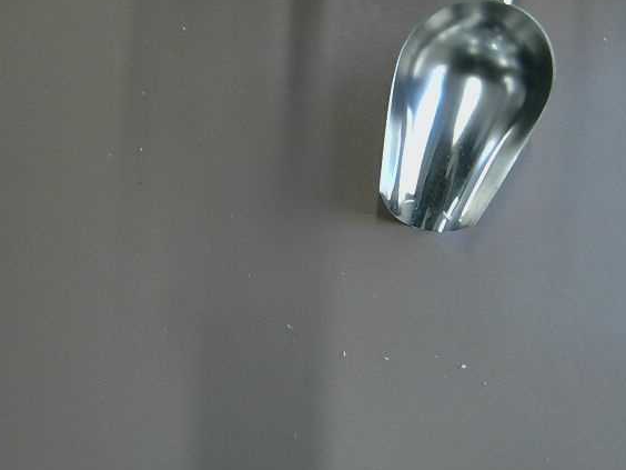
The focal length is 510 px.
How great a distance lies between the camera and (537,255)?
13.67 inches

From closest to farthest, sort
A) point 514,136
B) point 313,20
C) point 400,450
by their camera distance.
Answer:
point 514,136, point 400,450, point 313,20

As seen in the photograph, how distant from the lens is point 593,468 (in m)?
0.34

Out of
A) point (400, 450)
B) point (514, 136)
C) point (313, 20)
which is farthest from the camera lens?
point (313, 20)

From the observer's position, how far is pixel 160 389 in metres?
0.36

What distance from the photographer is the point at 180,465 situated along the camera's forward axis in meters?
0.36

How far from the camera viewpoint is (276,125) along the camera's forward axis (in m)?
0.37

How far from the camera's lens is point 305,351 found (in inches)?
14.08

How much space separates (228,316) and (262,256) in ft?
0.16

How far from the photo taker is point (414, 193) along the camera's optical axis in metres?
0.34

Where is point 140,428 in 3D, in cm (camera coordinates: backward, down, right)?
(-36.5, 13.7, -12.3)

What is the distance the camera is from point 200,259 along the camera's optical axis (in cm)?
36.8

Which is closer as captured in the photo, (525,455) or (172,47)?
(525,455)

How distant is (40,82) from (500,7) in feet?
1.08

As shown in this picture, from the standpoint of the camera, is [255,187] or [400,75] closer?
[400,75]

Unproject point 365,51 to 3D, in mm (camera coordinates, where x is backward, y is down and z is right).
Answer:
(-366, -131, 38)

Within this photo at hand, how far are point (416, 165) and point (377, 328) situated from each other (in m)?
0.11

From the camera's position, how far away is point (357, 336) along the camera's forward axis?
355mm

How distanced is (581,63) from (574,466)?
0.886ft

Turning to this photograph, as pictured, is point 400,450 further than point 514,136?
Yes

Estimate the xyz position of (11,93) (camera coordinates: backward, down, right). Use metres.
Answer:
(-0.389, -0.107, -0.229)

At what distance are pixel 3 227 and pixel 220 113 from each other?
184 millimetres

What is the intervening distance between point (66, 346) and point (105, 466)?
0.09 m
